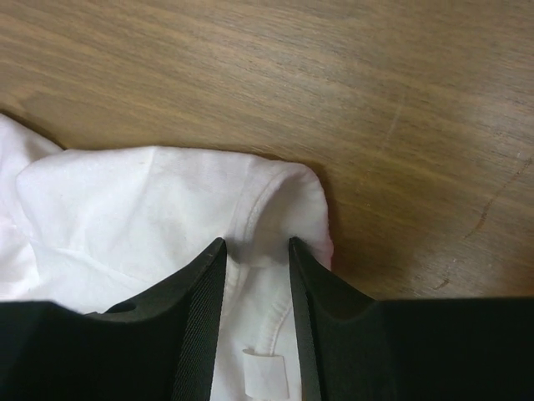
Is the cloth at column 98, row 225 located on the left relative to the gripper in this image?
Yes
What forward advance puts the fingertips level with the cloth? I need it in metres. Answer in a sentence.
The forward distance from the fingertips along the gripper's axis to the cloth is 0.027 m.
